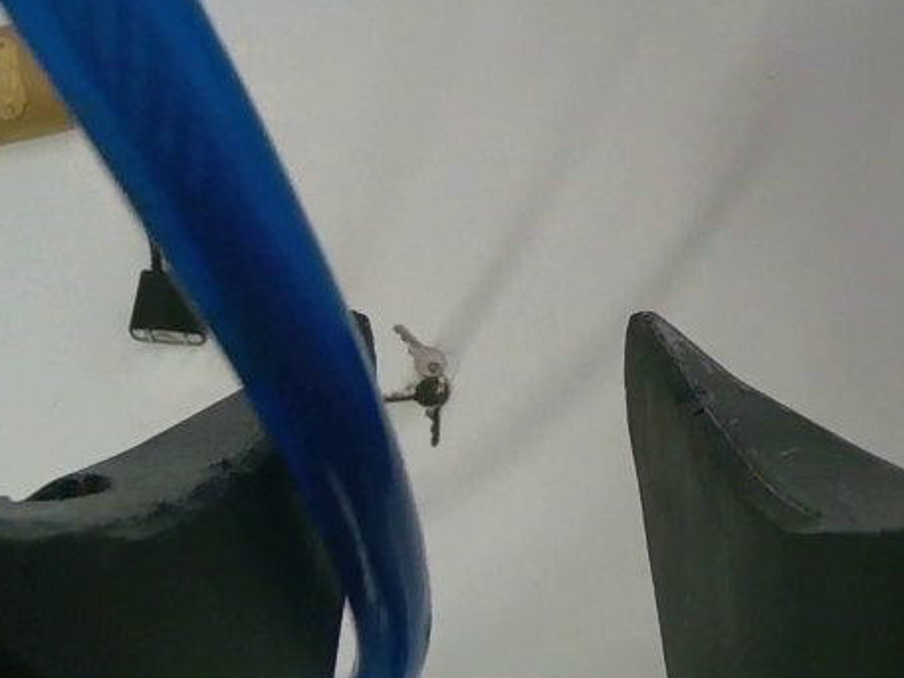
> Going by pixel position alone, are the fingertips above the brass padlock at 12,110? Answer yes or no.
no
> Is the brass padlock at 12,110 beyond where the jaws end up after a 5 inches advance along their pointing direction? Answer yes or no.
yes
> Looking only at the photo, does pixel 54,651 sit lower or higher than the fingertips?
lower
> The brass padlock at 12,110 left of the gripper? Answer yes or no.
yes
